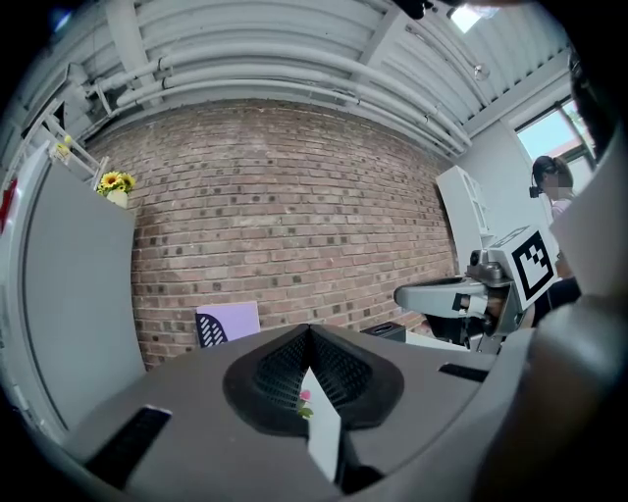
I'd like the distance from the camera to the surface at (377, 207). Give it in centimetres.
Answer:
92.0
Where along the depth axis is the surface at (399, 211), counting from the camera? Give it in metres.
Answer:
0.984
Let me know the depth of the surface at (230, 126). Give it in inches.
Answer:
28.8
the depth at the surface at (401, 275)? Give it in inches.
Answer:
34.9
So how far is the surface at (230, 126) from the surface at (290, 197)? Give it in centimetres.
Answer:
68.7
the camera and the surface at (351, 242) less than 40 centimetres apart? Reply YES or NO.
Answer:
NO
